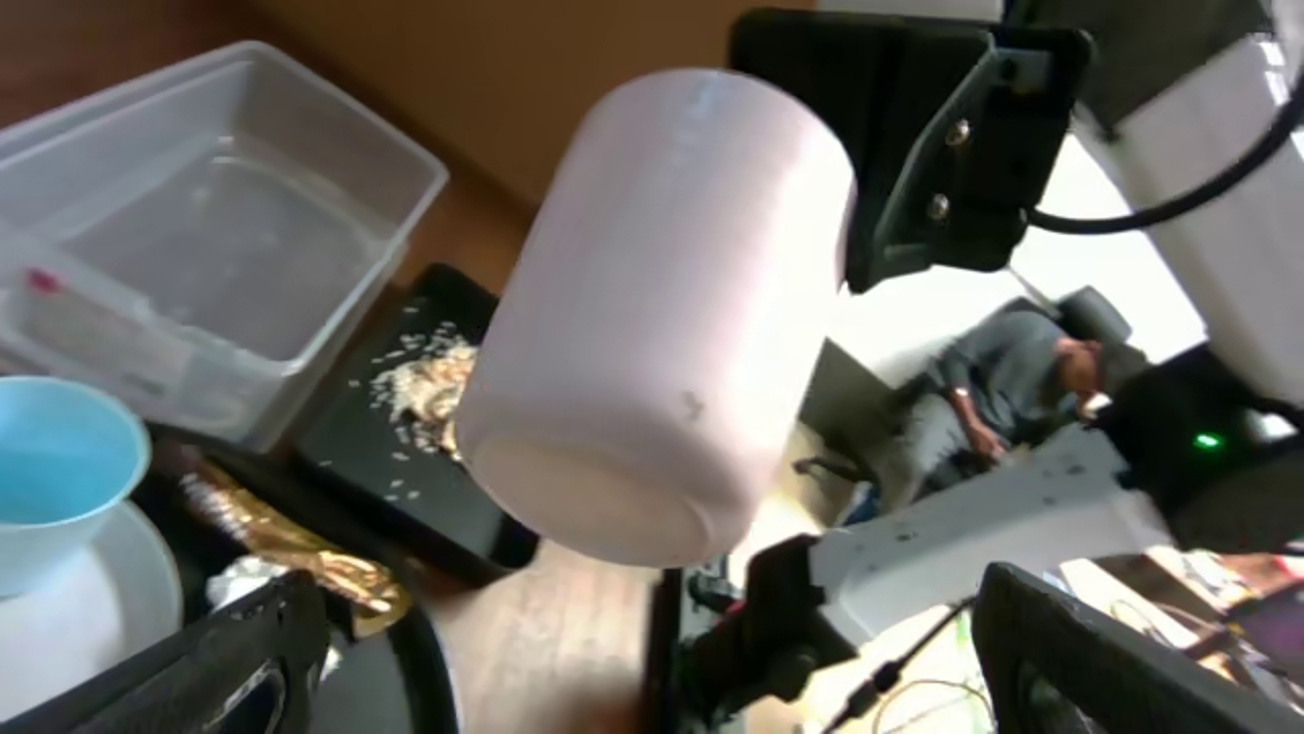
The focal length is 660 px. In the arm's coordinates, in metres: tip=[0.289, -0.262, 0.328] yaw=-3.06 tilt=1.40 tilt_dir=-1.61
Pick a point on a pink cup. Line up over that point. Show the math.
Pink cup: at (653, 347)
Where the gripper would land: below the picture
Offset right in the picture ≈ -0.012 m
Offset up in the picture ≈ 0.032 m
Picture right, in the arm's axes = (cos(yaw), sin(yaw)) = (cos(-3.06), sin(-3.06)) = (-0.997, -0.082)
Picture up, in the arm's axes = (-sin(yaw), cos(yaw)) = (0.082, -0.997)
Move = offset right · picture right + offset up · picture up = -0.012 · (-0.997, -0.082) + 0.032 · (0.082, -0.997) = (0.015, -0.031) m
Target = tip + move = (0.289, -0.262) + (0.015, -0.031) = (0.304, -0.293) m
Length of the move = √(0.015² + (-0.031)²) = 0.034 m
Lined up to begin with (within 0.02 m)? 0.034 ≥ 0.02, so no
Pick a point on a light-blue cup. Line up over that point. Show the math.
Light-blue cup: at (51, 453)
Where the gripper would land: below the picture
Offset right in the picture ≈ -0.143 m
Offset up in the picture ≈ 0.155 m
Picture right, in the arm's axes = (cos(yaw), sin(yaw)) = (cos(-3.06), sin(-3.06)) = (-0.997, -0.082)
Picture up, in the arm's axes = (-sin(yaw), cos(yaw)) = (0.082, -0.997)
Move = offset right · picture right + offset up · picture up = -0.143 · (-0.997, -0.082) + 0.155 · (0.082, -0.997) = (0.155, -0.143) m
Target = tip + move = (0.289, -0.262) + (0.155, -0.143) = (0.444, -0.405) m
Length of the move = √(0.155² + (-0.143)²) = 0.211 m
Lined up to begin with (within 0.02 m)? 0.211 ≥ 0.02, so no
